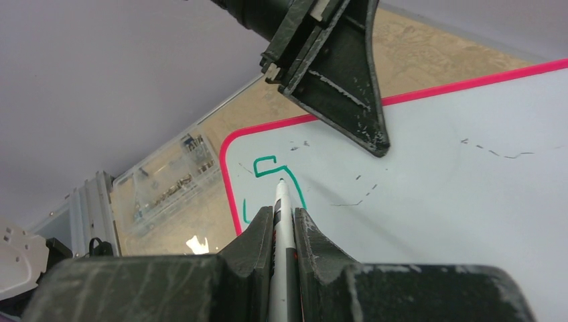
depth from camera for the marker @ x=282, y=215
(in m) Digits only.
0.131
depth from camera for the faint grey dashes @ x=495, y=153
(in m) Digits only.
0.188
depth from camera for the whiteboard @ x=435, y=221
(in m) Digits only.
0.200
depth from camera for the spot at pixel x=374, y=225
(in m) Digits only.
0.215
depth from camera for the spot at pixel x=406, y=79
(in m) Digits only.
0.496
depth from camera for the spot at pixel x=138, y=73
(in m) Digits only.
0.560
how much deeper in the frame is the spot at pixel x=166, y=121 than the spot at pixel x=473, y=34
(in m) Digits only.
0.149
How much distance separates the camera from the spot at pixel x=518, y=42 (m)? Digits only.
0.457
